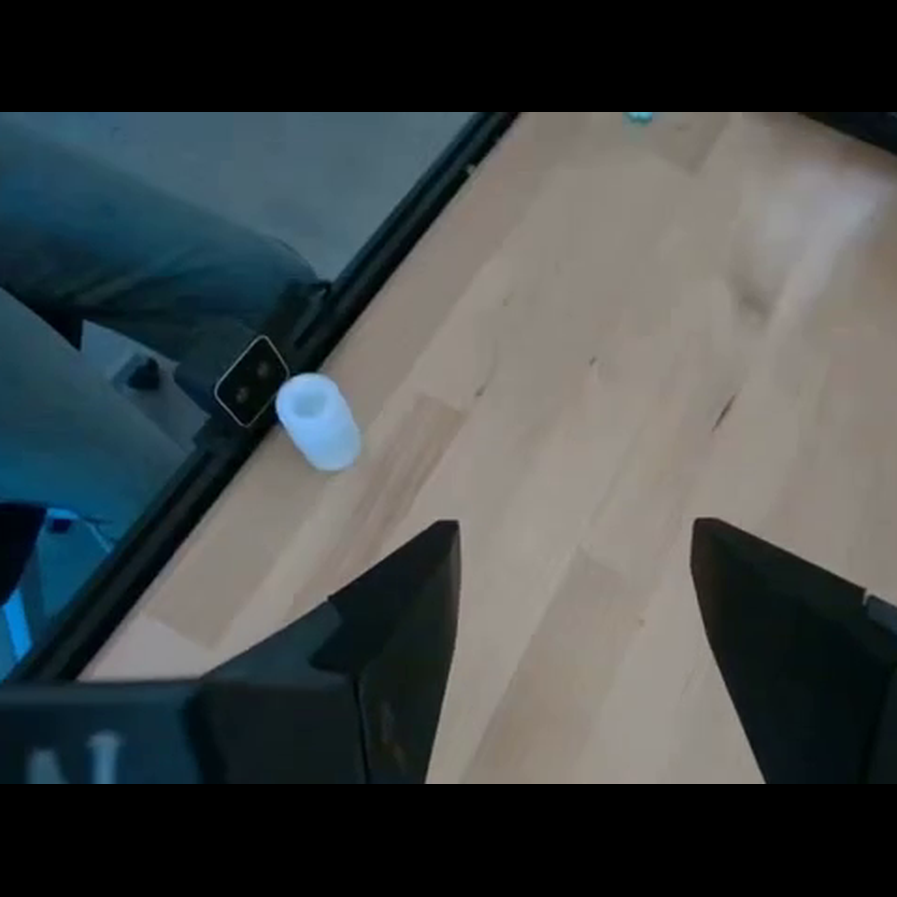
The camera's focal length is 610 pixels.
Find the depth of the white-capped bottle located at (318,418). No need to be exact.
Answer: The camera sees the white-capped bottle located at (318,418) at a depth of 30 cm.
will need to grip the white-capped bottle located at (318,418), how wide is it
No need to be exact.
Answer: Side to side, the width of the white-capped bottle located at (318,418) is about 3 cm.
